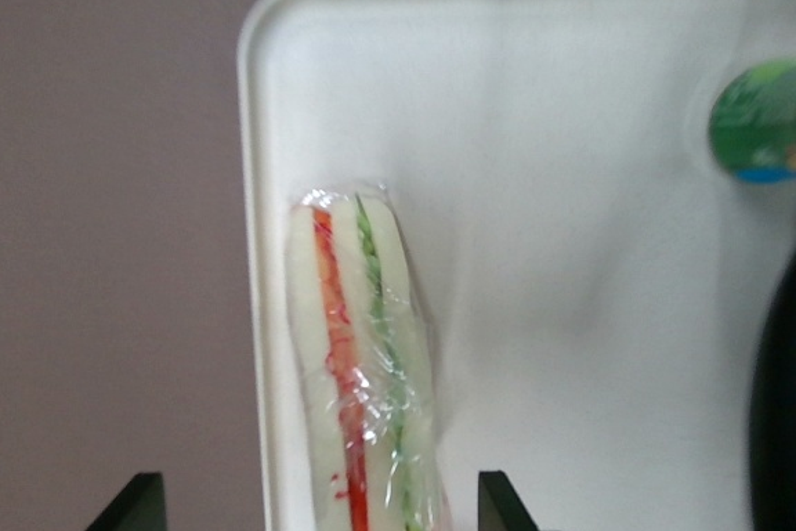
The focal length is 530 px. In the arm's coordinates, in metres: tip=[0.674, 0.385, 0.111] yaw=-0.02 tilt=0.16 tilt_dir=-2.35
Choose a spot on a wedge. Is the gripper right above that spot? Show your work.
Wedge: pixel (361, 378)
Going straight down, the gripper lands at: (361, 363)
Error right in the image: about 0.000 m
Error up in the image: about -0.007 m
Image right, in the arm's axes = (cos(yaw), sin(yaw)) = (cos(-0.02), sin(-0.02)) = (1.000, -0.020)
Image up, in the arm's axes = (-sin(yaw), cos(yaw)) = (0.020, 1.000)
Move = error right * image right + error up * image up = 0.000 * (1.000, -0.020) + (-0.007) * (0.020, 1.000) = (0.000, -0.007) m
Goal = tip + move = (0.674, 0.385) + (0.000, -0.007) = (0.674, 0.378) m
Distance to move = sqrt(0.000^2 + (-0.007)^2) = 0.007 m
Lined up (within 0.02 m)? 0.007 < 0.02, so yes
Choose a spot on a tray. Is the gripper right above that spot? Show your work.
Tray: pixel (575, 168)
Going straight down, the gripper lands at: (361, 363)
Error right in the image: about 0.096 m
Error up in the image: about 0.084 m
Image right, in the arm's axes = (cos(yaw), sin(yaw)) = (cos(-0.02), sin(-0.02)) = (1.000, -0.020)
Image up, in the arm's axes = (-sin(yaw), cos(yaw)) = (0.020, 1.000)
Move = error right * image right + error up * image up = 0.096 * (1.000, -0.020) + 0.084 * (0.020, 1.000) = (0.098, 0.082) m
Goal = tip + move = (0.674, 0.385) + (0.098, 0.082) = (0.772, 0.467) m
Distance to move = sqrt(0.098^2 + 0.082^2) = 0.128 m
Lined up (within 0.02 m)? 0.128 >= 0.02, so no
